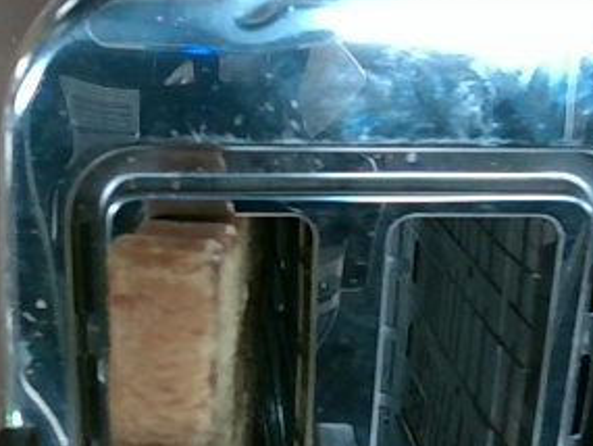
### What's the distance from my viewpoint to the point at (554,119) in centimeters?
16.3 cm

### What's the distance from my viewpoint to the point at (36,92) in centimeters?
15.3 cm

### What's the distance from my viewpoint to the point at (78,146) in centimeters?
15.6 cm

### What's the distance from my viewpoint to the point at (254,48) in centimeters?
15.2 cm

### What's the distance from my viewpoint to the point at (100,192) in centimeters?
15.9 cm

